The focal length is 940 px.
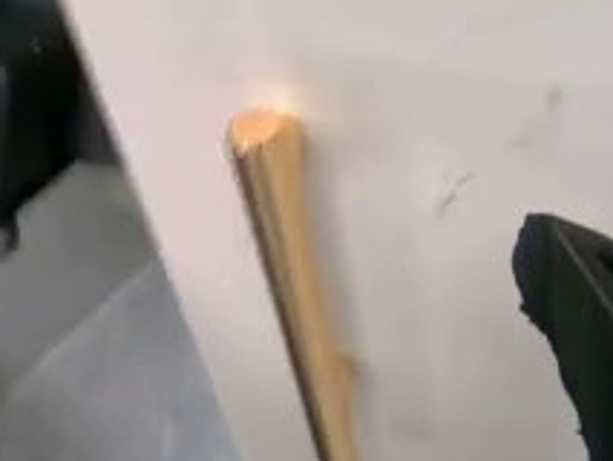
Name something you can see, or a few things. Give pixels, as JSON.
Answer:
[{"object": "gold handle", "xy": [297, 306]}]

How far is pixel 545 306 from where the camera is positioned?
0.422 ft

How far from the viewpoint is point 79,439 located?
925 millimetres

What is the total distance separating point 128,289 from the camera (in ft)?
3.38

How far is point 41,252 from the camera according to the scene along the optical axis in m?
0.95

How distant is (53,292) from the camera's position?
0.99 m

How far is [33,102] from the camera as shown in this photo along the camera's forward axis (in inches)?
9.99
